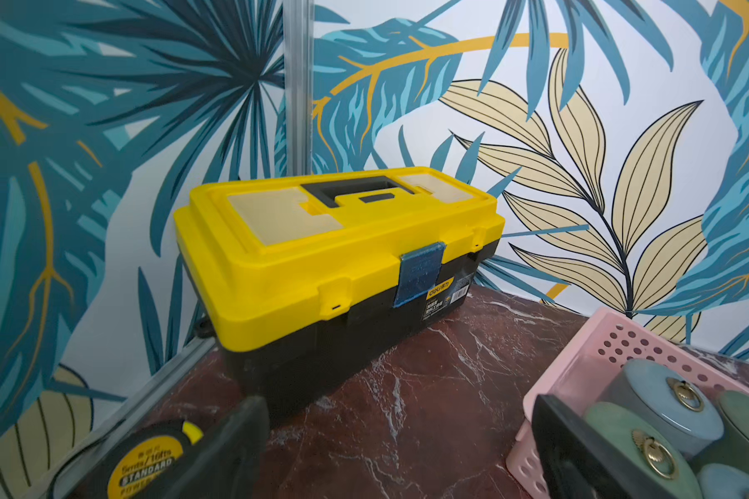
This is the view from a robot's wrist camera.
[request] As the wrist camera sees it, which direction, right or left, brings the gripper toward contact with the green canister seen at 625,430?
[reply] right
[request] Is the pixel column number of the green canister seen at 625,430 higher than that of the image's centre column?
[reply] yes
